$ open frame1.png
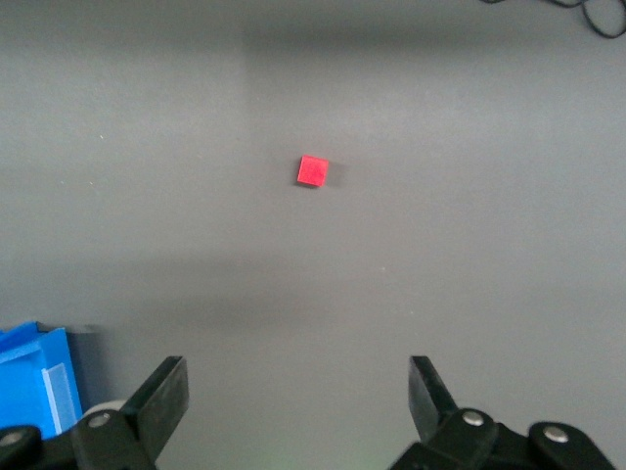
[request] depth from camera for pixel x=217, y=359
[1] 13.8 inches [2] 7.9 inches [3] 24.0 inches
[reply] [3]
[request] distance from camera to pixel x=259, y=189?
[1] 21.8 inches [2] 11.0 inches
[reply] [1]
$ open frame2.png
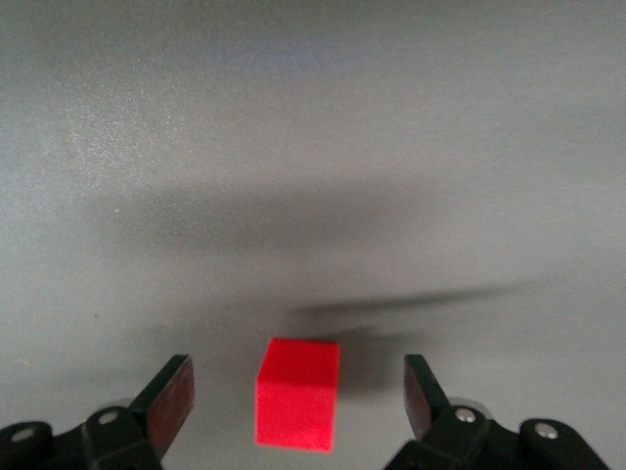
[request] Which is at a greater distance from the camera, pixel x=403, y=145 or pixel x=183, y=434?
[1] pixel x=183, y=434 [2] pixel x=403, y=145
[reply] [1]
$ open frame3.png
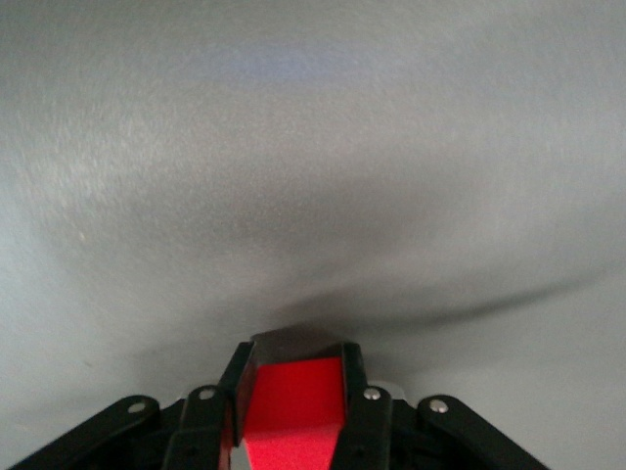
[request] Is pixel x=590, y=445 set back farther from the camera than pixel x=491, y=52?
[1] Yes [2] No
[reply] [1]
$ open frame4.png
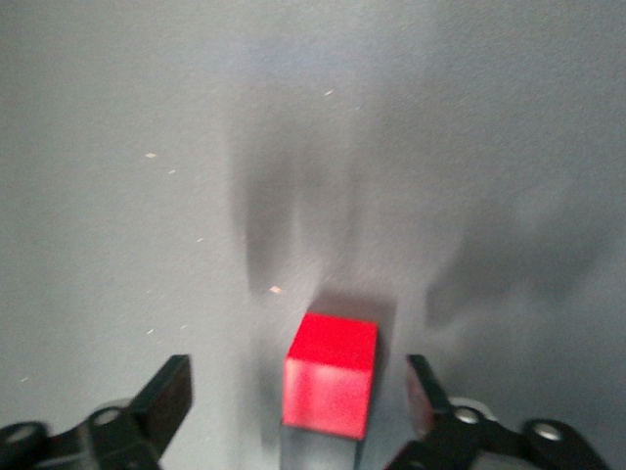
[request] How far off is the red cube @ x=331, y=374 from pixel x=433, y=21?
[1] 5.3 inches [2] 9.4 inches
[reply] [1]
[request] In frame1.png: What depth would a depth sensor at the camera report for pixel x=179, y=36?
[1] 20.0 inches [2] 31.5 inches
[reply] [1]
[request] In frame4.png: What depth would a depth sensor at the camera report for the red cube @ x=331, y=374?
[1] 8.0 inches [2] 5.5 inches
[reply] [2]
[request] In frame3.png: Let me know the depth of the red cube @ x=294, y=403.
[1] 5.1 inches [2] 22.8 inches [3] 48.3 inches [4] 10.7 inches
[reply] [1]
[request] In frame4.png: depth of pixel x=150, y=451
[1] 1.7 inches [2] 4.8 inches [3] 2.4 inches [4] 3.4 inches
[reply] [4]
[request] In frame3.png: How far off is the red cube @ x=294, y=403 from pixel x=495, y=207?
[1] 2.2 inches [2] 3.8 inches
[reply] [2]
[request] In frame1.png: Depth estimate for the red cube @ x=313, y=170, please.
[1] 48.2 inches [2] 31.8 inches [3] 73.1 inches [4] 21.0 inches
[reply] [4]
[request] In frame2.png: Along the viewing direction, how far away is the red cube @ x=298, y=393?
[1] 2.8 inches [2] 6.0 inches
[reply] [2]
